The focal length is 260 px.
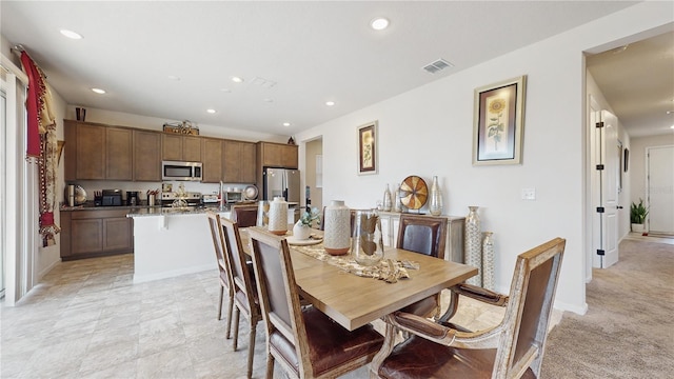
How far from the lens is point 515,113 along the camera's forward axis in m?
2.73

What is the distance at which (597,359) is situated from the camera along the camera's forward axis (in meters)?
1.75

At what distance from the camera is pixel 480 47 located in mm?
2658

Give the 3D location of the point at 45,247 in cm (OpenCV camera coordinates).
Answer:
(-397, 80, 353)

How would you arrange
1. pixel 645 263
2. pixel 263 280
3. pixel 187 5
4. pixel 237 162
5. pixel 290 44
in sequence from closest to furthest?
pixel 263 280
pixel 187 5
pixel 290 44
pixel 645 263
pixel 237 162

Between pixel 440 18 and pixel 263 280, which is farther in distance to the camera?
pixel 440 18

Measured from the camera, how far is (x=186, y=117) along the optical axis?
523 cm

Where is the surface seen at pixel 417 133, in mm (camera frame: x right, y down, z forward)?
(1147, -802, 3691)

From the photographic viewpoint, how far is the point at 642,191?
6.59 m

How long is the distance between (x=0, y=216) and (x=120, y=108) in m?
2.70

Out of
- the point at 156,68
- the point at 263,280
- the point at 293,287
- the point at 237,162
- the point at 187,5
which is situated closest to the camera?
the point at 293,287

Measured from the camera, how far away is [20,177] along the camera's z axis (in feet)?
8.65

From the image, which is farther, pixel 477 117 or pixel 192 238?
pixel 192 238

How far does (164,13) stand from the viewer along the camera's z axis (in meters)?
2.12

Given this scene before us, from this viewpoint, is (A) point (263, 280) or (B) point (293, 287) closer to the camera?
(B) point (293, 287)

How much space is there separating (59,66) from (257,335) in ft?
12.7

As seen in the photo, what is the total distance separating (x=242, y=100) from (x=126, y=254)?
3436mm

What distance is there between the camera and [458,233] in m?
3.00

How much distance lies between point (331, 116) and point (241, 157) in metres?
2.35

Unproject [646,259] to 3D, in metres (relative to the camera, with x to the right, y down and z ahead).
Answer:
(4.92, 1.12, 4.13)

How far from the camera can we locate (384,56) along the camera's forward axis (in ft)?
9.25

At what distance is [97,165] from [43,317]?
3076 millimetres

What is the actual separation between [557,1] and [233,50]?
285 cm
